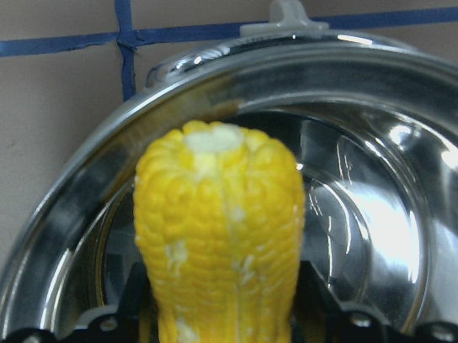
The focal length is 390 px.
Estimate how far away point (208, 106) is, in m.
0.134
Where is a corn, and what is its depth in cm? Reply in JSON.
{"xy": [219, 196], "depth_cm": 11.8}
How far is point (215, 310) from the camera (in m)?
0.131
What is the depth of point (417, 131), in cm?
16.8
